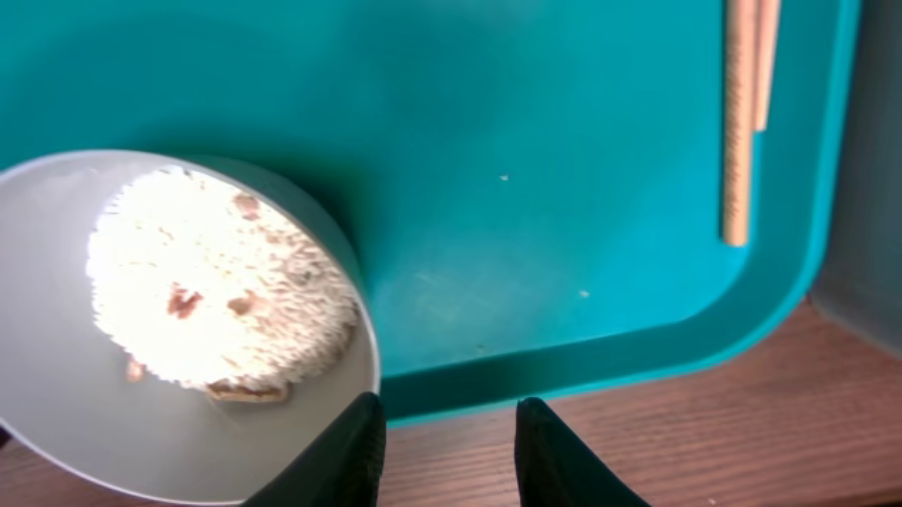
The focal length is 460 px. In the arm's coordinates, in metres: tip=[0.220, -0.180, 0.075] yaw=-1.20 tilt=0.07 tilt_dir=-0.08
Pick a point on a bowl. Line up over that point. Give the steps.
Bowl: pixel (58, 421)
Where the gripper would land: (443, 261)
Error right in the image ≈ -0.126 m
Error up in the image ≈ -0.041 m
Image right, in the arm's axes = (cos(yaw), sin(yaw)) = (cos(-1.20), sin(-1.20)) = (0.362, -0.932)
Image up, in the arm's axes = (-sin(yaw), cos(yaw)) = (0.932, 0.362)
Move = error right × image right + error up × image up = -0.126 × (0.362, -0.932) + (-0.041) × (0.932, 0.362) = (-0.084, 0.103) m
Goal = tip + move = (0.220, -0.180) + (-0.084, 0.103) = (0.136, -0.077) m
Length of the move = √((-0.084)² + 0.103²) = 0.133 m
Already lined up (within 0.02 m)? 0.133 ≥ 0.02, so no
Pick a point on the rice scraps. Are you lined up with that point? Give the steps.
Rice scraps: pixel (212, 288)
Where the gripper would land: (443, 261)
Error right in the image ≈ -0.077 m
Error up in the image ≈ -0.002 m
Image right, in the arm's axes = (cos(yaw), sin(yaw)) = (cos(-1.20), sin(-1.20)) = (0.362, -0.932)
Image up, in the arm's axes = (-sin(yaw), cos(yaw)) = (0.932, 0.362)
Move = error right × image right + error up × image up = -0.077 × (0.362, -0.932) + (-0.002) × (0.932, 0.362) = (-0.030, 0.071) m
Goal = tip + move = (0.220, -0.180) + (-0.030, 0.071) = (0.190, -0.109) m
Length of the move = √((-0.030)² + 0.071²) = 0.077 m
Lined up (within 0.02 m)? 0.077 ≥ 0.02, so no
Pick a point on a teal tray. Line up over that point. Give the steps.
Teal tray: pixel (565, 168)
Where the gripper would land: (443, 261)
Error right in the image ≈ 0.042 m
Error up in the image ≈ 0.035 m
Image right, in the arm's axes = (cos(yaw), sin(yaw)) = (cos(-1.20), sin(-1.20)) = (0.362, -0.932)
Image up, in the arm's axes = (-sin(yaw), cos(yaw)) = (0.932, 0.362)
Move = error right × image right + error up × image up = 0.042 × (0.362, -0.932) + 0.035 × (0.932, 0.362) = (0.048, -0.026) m
Goal = tip + move = (0.220, -0.180) + (0.048, -0.026) = (0.268, -0.206) m
Length of the move = √(0.048² + (-0.026)²) = 0.055 m
Already lined up (within 0.02 m)? 0.055 ≥ 0.02, so no
